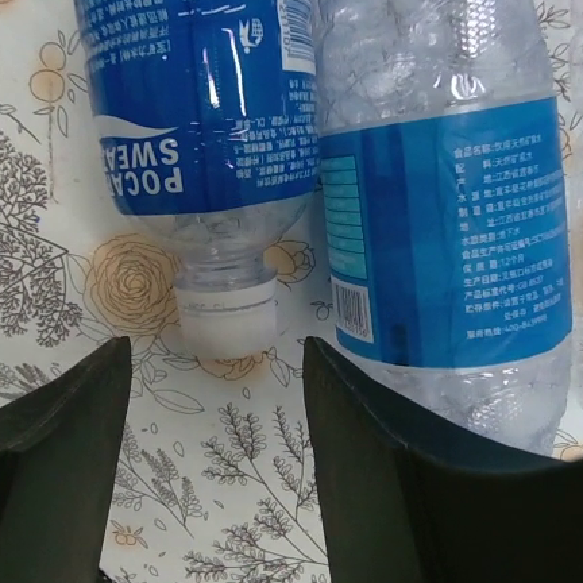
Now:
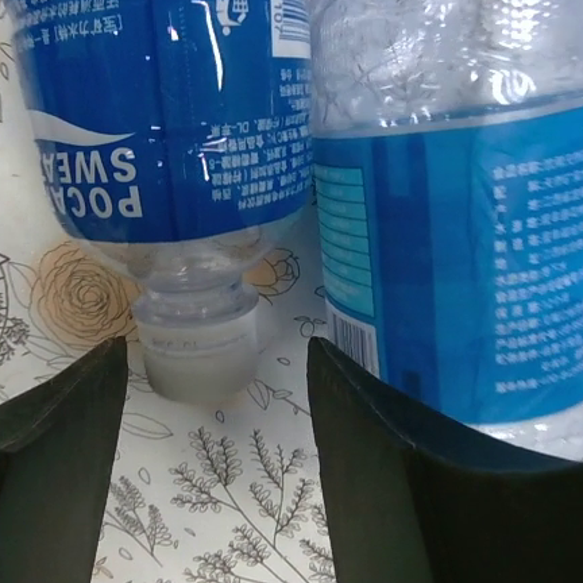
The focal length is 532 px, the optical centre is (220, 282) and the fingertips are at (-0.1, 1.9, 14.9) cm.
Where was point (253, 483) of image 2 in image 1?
[276, 457]
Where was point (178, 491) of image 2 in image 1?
[209, 464]
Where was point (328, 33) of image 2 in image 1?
[328, 52]
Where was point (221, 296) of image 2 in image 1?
[246, 267]
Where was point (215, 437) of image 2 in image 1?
[242, 413]
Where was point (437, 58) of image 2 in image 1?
[408, 66]
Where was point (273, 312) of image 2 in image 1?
[292, 297]
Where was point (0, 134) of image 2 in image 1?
[65, 147]
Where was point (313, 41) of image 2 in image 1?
[317, 60]
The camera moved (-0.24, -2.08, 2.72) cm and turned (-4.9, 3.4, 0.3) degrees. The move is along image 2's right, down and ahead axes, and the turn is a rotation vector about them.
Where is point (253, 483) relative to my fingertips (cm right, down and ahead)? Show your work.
Match in image 1: (276, 457)
Lens distortion: small
Corrected for the turn = (276, 457) rotated by (4.9, -3.4, -0.3) degrees = (244, 407)
Shift in y = 407 - 483 = -76 px
Pixels from centre = 407 - 282 = 125 px
Depth = (focal length · move down - pixels from centre · move ahead) / shift = (532 · (-2.08) - 125 · 2.72) / (-76) = (-1106.56 - 340) / (-76) = -1446.56 / (-76) = 19.0 cm
Right of the camera = (x - centre x) · depth / focal length = (253 - 220) · 19.0 / 532 = 1.2 cm
Down from the camera = (y - centre y) · depth / focal length = (483 - 282) · 19.0 / 532 = 7.2 cm
Offset = (right, down, depth) - fingertips = (1.2, 7.2, 19.0) - (-0.1, 1.9, 14.9) = (1.3, 5.3, 4.1) cm
Would closing now pinch that exact spot? no
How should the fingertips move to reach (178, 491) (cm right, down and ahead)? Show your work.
Match in image 1: (209, 464)
Lens distortion: small
Corrected for the turn = (209, 464) rotated by (4.9, -3.4, -0.3) degrees = (179, 415)
Shift in y = 415 - 491 = -76 px
Pixels from centre = 415 - 282 = 133 px
Depth = (focal length · move down - pixels from centre · move ahead) / shift = (532 · (-2.08) - 133 · 2.72) / (-76) = (-1106.56 - 361.76) / (-76) = -1468.32 / (-76) = 19.3 cm
Right of the camera = (x - centre x) · depth / focal length = (178 - 220) · 19.3 / 532 = -1.5 cm
Down from the camera = (y - centre y) · depth / focal length = (491 - 282) · 19.3 / 532 = 7.6 cm
Offset = (right, down, depth) - fingertips = (-1.5, 7.6, 19.3) - (-0.1, 1.9, 14.9) = (-1.4, 5.7, 4.4) cm
Would closing now pinch that exact spot? no
